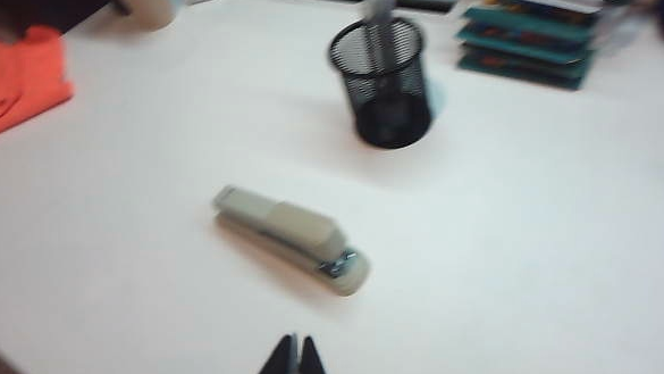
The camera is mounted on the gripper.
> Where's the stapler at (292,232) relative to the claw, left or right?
left
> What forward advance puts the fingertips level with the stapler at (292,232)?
9.7 inches
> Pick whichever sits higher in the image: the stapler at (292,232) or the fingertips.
the stapler at (292,232)
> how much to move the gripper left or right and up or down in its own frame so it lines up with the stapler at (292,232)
left by 1.5 inches, down by 7.3 inches
